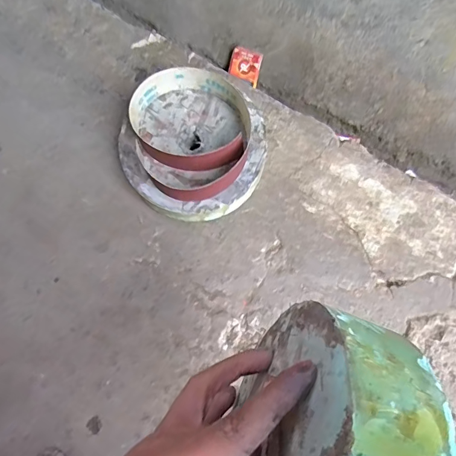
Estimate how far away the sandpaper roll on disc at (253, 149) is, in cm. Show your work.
Edge pixels: (192, 67), (192, 221)
True size ~ 16.4 cm
Size in pixels = 221 - 67 = 154 px
Focal length ~ 410 px
Depth = focal length * true size / size in pixels = 410 * 16.4 / 154 = 43.7 cm
